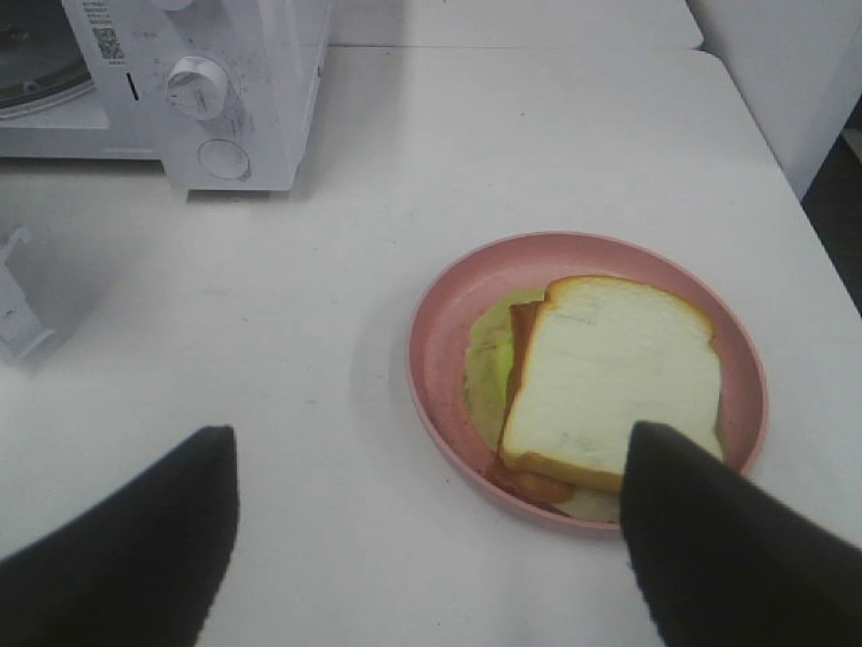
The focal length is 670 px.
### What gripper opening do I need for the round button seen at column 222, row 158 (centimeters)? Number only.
3.5

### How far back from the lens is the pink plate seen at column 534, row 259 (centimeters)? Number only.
46.6

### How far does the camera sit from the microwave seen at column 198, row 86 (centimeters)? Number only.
42.8

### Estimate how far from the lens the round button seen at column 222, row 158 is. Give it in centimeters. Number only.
49.0

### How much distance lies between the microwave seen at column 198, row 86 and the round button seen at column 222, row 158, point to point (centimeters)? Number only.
6.9

